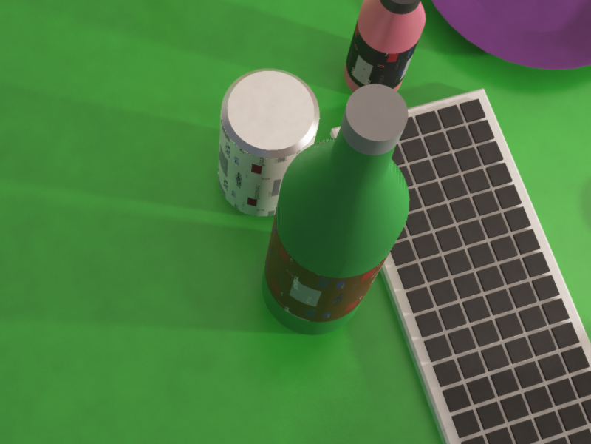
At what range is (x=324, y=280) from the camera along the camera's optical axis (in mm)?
628

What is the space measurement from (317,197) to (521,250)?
272mm

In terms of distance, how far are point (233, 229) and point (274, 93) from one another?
0.445 feet

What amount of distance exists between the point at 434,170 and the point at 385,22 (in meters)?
0.129

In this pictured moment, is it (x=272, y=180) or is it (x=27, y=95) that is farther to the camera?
(x=27, y=95)

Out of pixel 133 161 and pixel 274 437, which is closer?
pixel 274 437

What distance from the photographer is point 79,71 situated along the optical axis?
0.815m

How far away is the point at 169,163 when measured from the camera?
2.612 feet

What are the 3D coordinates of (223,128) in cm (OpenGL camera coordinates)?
(-4.8, 6.2, -68.5)

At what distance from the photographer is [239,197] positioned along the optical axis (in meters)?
0.759

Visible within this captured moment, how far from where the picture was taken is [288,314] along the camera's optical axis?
72.7 cm

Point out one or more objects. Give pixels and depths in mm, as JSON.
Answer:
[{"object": "bottle", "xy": [337, 217], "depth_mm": 561}]

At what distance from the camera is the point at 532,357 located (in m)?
0.752

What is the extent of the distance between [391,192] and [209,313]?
24.2 cm

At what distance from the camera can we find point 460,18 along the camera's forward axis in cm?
84.2

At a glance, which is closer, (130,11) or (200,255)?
(200,255)

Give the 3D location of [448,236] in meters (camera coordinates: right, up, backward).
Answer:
(0.115, -0.011, -0.778)

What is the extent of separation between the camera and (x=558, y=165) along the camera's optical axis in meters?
0.825
